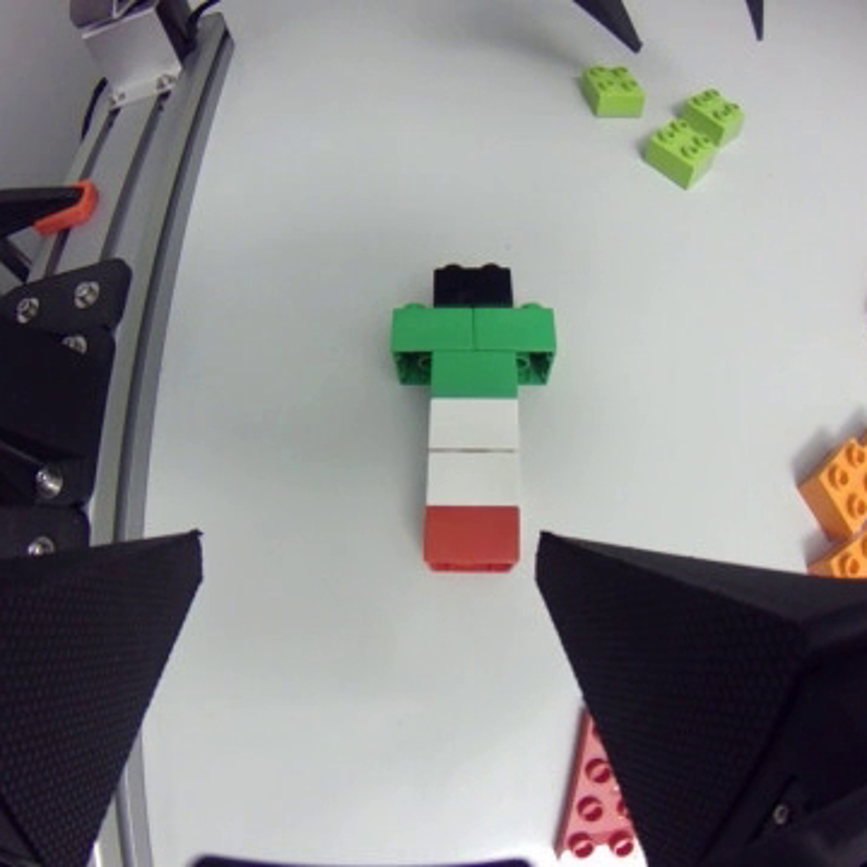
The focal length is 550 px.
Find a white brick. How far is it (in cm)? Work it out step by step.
Pixel: (475, 422)
Endpoints: (429, 423), (518, 423)
Apparent size = 518 − 429 = 89 px
Real size ≈ 3.1 cm
Distance = focal length × real size / apparent size = 550 × 3.1 / 89 = 19.2 cm
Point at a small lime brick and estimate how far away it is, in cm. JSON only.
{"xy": [711, 111], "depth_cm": 25.4}
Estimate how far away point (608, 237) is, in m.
0.249
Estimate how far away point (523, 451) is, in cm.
21.5
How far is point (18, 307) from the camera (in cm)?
22.8
